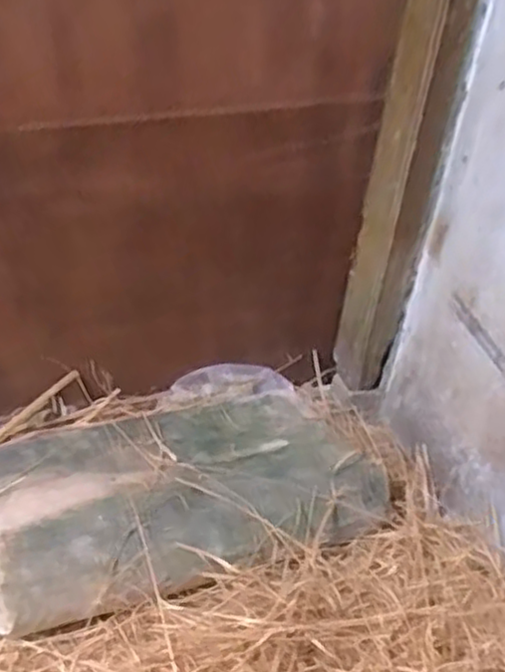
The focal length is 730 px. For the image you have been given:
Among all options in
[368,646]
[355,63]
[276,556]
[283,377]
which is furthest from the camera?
[283,377]

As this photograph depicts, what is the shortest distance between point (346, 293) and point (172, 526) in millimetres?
568

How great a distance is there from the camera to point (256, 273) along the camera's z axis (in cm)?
127.2

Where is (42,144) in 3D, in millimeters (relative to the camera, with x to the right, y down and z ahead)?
(-312, -268, 1119)

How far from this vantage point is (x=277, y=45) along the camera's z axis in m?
1.097

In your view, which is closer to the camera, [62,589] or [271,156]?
[62,589]

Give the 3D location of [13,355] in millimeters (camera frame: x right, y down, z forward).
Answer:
(-425, 38, 1270)

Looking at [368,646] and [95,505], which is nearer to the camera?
[368,646]

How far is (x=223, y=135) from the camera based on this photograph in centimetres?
115.4

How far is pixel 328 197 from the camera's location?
122.7cm

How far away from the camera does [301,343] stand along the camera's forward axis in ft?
4.495

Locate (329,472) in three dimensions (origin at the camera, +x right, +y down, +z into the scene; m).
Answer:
(0.108, 0.199, 1.041)

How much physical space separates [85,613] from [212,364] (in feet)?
1.837

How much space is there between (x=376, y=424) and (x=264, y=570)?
451mm

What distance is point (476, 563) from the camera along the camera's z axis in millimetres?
972

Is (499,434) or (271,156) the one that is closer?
(499,434)

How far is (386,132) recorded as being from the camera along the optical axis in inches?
46.67

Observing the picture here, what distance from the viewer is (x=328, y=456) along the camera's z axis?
3.583ft

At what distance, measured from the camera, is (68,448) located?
43.11 inches

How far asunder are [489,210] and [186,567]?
24.35 inches

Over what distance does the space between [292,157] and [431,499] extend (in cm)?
55.6

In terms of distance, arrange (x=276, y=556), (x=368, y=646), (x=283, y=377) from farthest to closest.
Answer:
1. (x=283, y=377)
2. (x=276, y=556)
3. (x=368, y=646)

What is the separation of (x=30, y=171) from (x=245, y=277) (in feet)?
1.242
